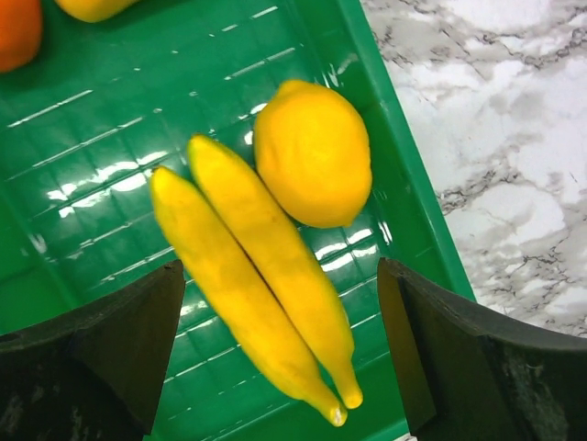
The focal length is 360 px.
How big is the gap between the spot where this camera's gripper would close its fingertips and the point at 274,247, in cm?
6.7

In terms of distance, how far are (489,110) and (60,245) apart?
0.31 meters

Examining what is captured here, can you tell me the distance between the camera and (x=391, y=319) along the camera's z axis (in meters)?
0.13

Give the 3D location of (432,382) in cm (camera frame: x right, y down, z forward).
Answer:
(3.5, 4.1, 9.2)

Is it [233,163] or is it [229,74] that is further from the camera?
[229,74]

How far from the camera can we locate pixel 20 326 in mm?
191

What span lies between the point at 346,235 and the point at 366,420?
0.12m

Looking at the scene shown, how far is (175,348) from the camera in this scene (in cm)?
25.2

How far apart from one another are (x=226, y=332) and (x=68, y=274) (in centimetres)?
11.2

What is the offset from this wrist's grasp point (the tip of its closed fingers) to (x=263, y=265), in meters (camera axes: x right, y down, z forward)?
(-0.014, 0.006, 0.069)

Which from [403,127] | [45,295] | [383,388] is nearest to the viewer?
[403,127]

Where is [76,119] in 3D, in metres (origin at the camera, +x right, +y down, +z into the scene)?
(-0.138, -0.065, 0.223)

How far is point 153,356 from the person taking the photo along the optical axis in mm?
115

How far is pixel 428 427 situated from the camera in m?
0.10

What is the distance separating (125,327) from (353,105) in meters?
0.17

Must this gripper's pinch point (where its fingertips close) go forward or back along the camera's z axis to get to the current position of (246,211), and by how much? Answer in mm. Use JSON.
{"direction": "forward", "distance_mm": 57}

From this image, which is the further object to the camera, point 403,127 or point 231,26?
point 231,26

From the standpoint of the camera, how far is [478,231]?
0.27 meters

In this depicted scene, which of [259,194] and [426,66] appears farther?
[426,66]

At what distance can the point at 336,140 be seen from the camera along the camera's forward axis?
0.19 m

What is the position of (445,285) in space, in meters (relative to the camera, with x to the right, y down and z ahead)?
(0.090, 0.037, 0.215)

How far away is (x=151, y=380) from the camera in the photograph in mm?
114

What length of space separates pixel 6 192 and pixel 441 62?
11.78 inches

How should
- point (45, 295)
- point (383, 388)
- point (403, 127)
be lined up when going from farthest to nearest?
point (383, 388), point (45, 295), point (403, 127)

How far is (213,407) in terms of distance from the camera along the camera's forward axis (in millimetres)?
262

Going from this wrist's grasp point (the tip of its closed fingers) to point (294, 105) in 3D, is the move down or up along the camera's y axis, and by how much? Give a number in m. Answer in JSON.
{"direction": "up", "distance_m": 0.081}

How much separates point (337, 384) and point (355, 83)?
0.17 m
